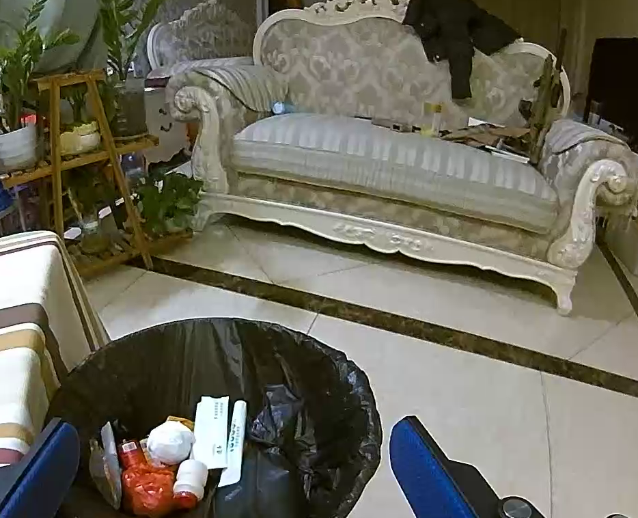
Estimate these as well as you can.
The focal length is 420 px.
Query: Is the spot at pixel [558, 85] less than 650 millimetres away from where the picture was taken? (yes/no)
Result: no
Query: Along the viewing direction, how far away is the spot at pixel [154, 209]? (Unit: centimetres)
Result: 144.4 centimetres
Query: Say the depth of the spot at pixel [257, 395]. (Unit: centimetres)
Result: 40.5 centimetres
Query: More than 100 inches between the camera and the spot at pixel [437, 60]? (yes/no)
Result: no
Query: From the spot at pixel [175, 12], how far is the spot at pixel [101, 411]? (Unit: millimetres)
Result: 3495 millimetres
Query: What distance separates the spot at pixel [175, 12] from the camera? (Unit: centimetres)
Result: 290.7 centimetres
